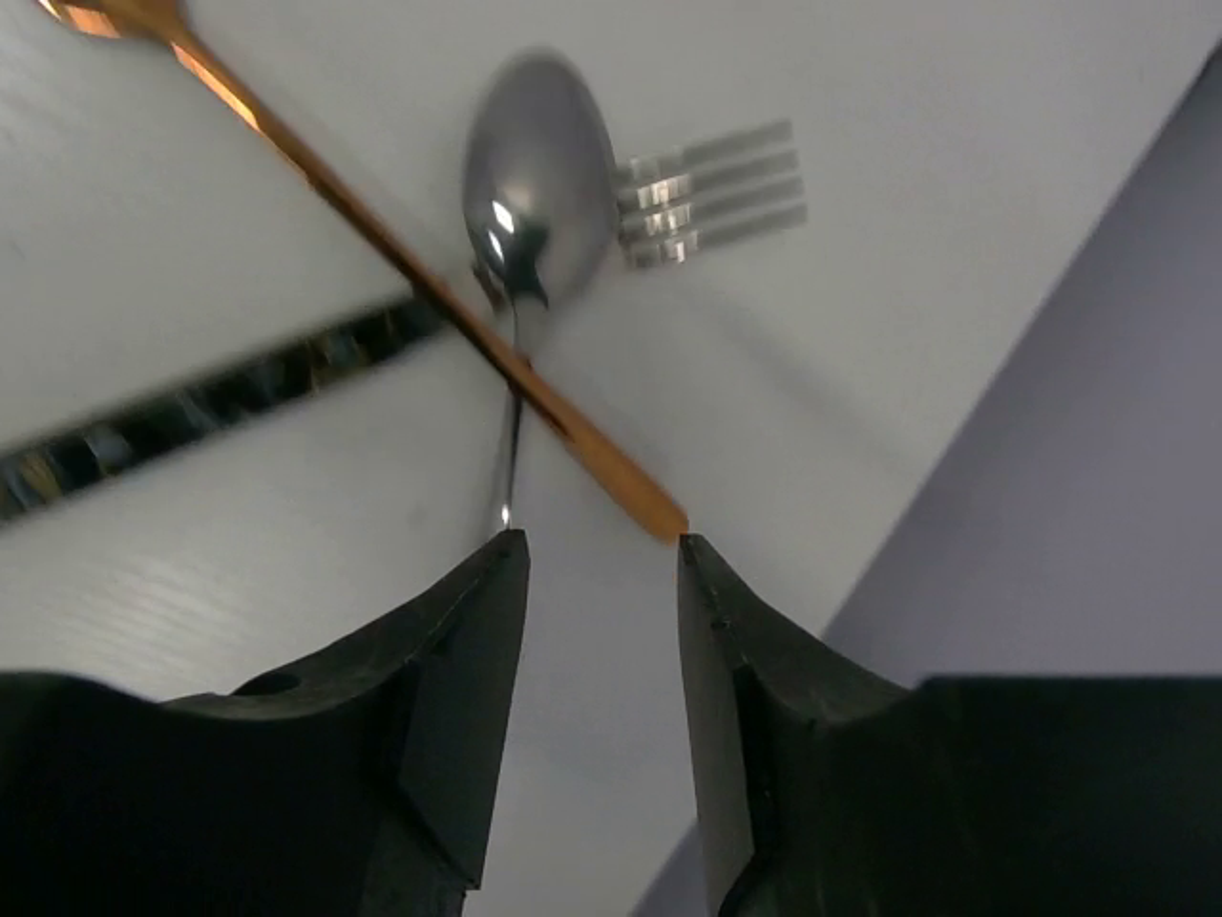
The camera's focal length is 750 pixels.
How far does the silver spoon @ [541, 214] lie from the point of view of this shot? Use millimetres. The camera is 169 millimetres from the silver spoon @ [541, 214].
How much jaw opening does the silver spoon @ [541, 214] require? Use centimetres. Approximately 3.5 centimetres.
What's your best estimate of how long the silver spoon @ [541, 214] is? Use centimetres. Best guess, 5.5 centimetres.
